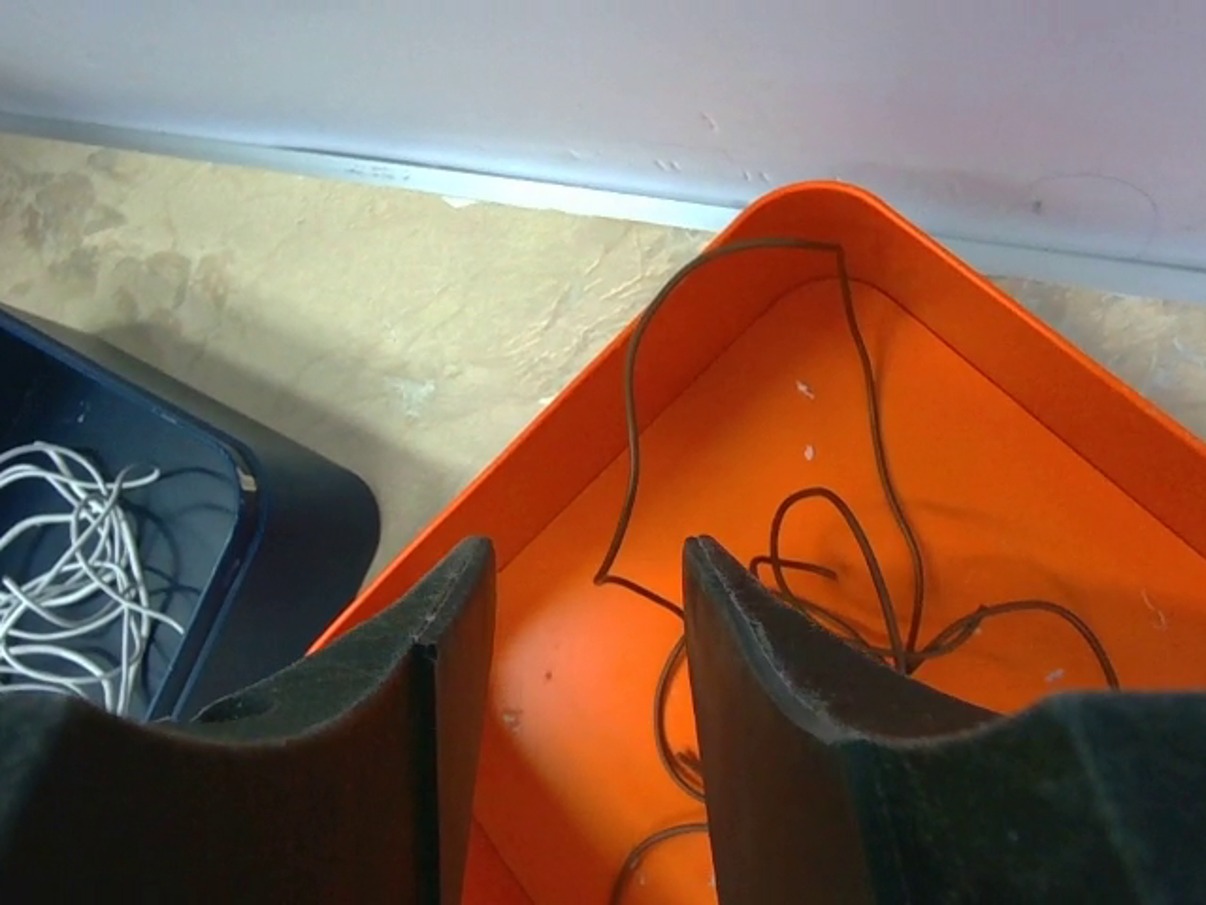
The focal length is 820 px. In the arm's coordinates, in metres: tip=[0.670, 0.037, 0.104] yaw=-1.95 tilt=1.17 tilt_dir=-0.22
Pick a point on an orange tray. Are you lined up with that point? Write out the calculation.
Orange tray: pixel (1082, 510)
Going straight down, the gripper lands at: (690, 588)
Gap right in the picture ≈ 0.097 m
Gap up in the picture ≈ 0.015 m
Picture right, in the arm's axes = (cos(yaw), sin(yaw)) = (cos(-1.95), sin(-1.95)) = (-0.370, -0.929)
Picture up, in the arm's axes = (-sin(yaw), cos(yaw)) = (0.929, -0.370)
Move = gap right × picture right + gap up × picture up = 0.097 × (-0.370, -0.929) + 0.015 × (0.929, -0.370) = (-0.022, -0.096) m
New position = tip + move = (0.670, 0.037) + (-0.022, -0.096) = (0.648, -0.059) m
Distance to move = √((-0.022)² + (-0.096)²) = 0.098 m
Lined up (within 0.02 m)? 0.098 ≥ 0.02, so no
